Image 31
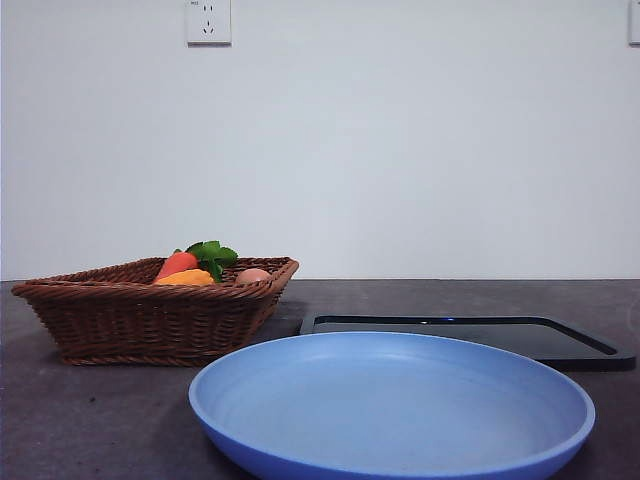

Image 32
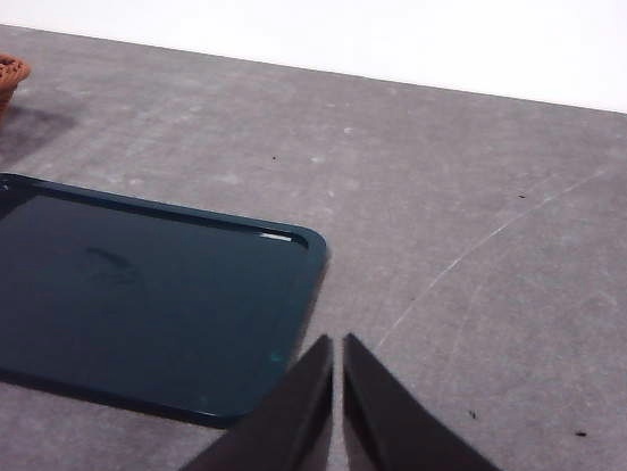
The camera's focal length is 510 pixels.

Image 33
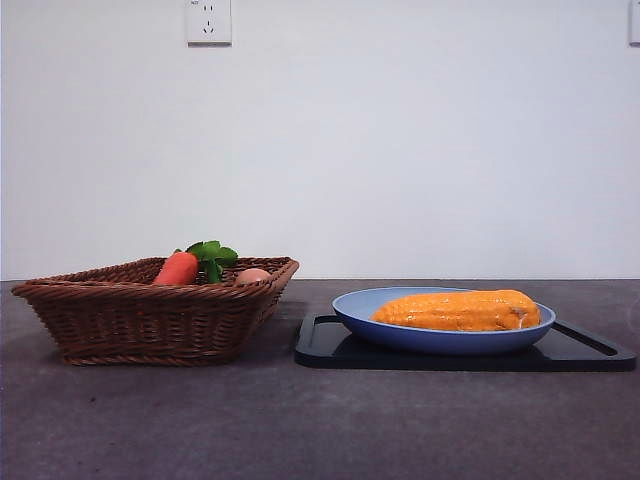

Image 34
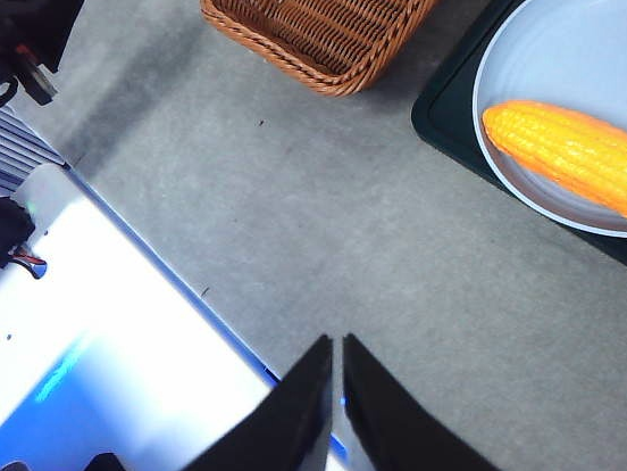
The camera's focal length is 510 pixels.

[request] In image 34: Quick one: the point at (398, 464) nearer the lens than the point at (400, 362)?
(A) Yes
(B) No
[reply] (A)
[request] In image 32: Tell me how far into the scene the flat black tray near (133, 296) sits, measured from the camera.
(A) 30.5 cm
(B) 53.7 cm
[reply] (A)
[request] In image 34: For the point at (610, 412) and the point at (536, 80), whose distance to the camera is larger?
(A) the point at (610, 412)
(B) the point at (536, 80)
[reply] (B)
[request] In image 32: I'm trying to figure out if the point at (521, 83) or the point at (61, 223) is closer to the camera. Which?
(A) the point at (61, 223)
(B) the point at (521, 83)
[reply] (A)
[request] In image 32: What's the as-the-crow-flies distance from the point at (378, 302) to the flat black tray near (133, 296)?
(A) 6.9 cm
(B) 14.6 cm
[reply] (B)
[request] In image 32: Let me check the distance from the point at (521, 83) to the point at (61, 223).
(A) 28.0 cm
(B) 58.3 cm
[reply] (B)
